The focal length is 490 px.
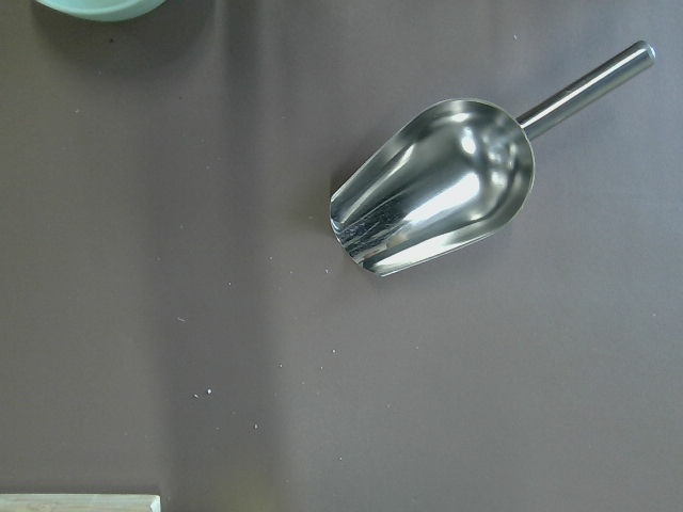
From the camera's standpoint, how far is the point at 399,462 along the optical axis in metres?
0.391

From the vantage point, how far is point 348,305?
0.381 meters

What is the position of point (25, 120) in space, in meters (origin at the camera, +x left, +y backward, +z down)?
(0.238, -0.369, -0.101)

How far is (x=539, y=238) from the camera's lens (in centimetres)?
37.9

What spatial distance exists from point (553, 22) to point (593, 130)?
86 mm

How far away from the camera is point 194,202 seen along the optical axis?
37.5 cm

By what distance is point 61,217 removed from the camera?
0.375 m

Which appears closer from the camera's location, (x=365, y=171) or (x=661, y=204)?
(x=365, y=171)

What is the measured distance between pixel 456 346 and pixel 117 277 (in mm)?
266

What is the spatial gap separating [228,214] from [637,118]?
0.318 meters

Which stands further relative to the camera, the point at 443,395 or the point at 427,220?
the point at 443,395

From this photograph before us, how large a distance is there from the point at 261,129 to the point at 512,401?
28.7 cm

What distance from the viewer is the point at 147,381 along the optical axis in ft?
1.262

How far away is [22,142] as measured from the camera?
0.370 m

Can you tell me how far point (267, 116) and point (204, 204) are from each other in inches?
3.21

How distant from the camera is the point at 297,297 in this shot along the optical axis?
0.381m

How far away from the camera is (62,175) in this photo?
0.372m

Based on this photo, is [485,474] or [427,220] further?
[485,474]

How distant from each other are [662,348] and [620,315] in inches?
1.71

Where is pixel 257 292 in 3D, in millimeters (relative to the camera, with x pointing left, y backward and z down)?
(66, -380, 30)

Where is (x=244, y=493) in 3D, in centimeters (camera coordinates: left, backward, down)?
(7.8, -39.2, 19.0)
